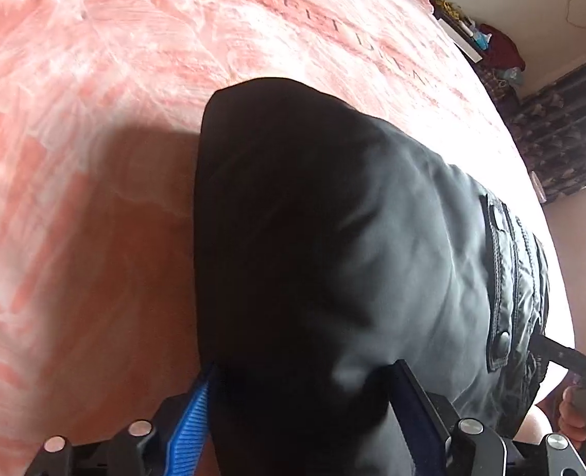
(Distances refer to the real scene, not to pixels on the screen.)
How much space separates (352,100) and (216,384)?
0.30 metres

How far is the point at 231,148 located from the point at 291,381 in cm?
10.8

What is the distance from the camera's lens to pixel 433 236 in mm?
138

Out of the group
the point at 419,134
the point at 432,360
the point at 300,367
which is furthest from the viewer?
the point at 419,134

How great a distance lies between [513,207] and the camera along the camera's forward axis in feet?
1.67

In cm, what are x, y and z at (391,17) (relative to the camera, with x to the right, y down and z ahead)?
(21.6, -52.1, 57.8)

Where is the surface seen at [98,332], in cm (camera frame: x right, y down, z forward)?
(-9.5, 4.2, 12.7)

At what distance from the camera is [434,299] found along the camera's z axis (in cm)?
12.8

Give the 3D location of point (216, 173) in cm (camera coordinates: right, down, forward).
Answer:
(-3.7, -3.2, 14.8)

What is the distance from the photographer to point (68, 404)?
0.10 metres

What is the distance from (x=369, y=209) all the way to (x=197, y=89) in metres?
0.17

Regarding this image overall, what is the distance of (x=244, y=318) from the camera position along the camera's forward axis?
4.50 inches

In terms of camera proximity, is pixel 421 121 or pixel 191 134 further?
pixel 421 121

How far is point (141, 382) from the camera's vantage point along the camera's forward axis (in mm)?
129

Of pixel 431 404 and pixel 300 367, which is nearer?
pixel 431 404

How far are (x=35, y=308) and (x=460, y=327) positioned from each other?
0.21 meters

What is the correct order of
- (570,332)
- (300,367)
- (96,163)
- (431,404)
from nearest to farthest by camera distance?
1. (431,404)
2. (300,367)
3. (96,163)
4. (570,332)

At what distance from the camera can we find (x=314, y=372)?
0.316ft

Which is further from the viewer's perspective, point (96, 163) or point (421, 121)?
point (421, 121)

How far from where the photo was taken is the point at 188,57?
0.22 metres

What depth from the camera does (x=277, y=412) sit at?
0.318 ft

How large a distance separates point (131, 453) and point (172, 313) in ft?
0.32

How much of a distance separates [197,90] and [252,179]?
0.412ft
